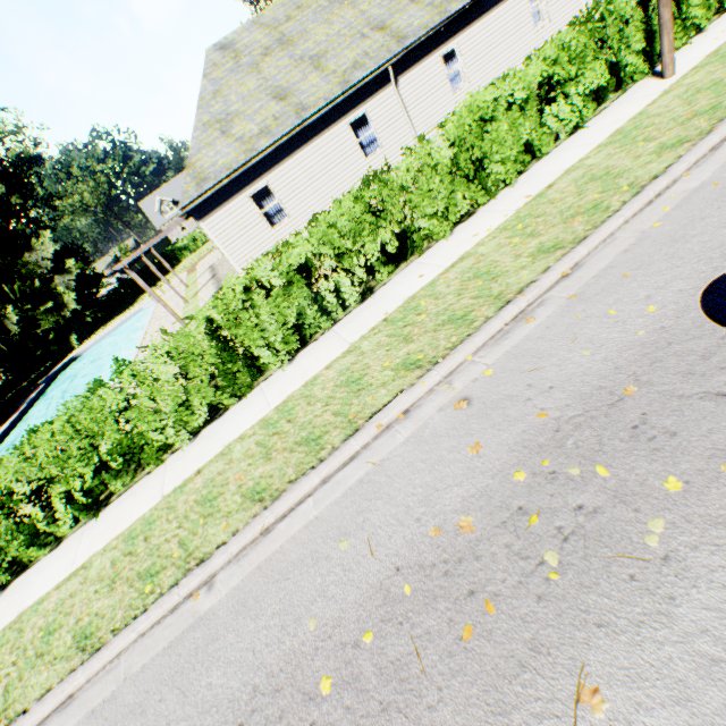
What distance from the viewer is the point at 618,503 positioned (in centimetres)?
268

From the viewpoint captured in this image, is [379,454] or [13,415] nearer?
[379,454]

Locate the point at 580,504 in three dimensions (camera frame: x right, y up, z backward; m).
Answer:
(1.68, -1.09, -2.81)

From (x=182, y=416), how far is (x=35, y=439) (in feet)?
7.68

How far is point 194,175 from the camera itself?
13.6 meters

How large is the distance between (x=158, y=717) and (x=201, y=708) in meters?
0.54

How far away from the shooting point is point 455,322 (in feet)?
17.1

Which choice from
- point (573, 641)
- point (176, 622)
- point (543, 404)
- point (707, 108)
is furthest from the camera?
point (707, 108)

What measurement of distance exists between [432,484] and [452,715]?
1667 mm

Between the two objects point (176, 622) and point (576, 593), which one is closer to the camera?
point (576, 593)

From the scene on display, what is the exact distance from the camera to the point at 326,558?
12.0ft

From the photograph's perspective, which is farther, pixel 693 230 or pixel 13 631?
pixel 13 631

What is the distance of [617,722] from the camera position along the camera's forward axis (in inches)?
77.2

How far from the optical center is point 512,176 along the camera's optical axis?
7.59 meters

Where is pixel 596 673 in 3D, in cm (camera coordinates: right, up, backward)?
(137, -182, -213)

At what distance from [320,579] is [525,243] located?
5467 millimetres

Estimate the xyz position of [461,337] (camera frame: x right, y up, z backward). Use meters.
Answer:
(1.32, 0.34, -4.89)

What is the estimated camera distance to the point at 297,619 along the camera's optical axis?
131 inches

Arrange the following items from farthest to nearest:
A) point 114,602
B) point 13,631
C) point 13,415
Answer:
point 13,415, point 13,631, point 114,602

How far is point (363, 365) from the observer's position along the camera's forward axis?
5.65m

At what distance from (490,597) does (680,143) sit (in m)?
6.99

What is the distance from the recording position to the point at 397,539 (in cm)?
339

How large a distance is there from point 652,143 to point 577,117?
8.23ft
